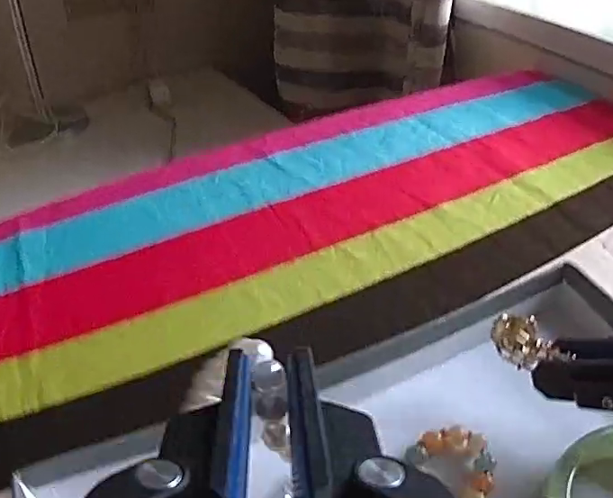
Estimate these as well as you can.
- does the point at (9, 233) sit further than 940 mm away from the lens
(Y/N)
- N
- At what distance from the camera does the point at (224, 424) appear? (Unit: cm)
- 8.9 cm
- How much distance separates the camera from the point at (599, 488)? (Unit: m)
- 0.204 m
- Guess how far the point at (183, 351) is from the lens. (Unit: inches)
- 11.5 in
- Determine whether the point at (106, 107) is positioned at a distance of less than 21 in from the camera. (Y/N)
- N
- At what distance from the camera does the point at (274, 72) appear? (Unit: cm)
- 113.1 cm
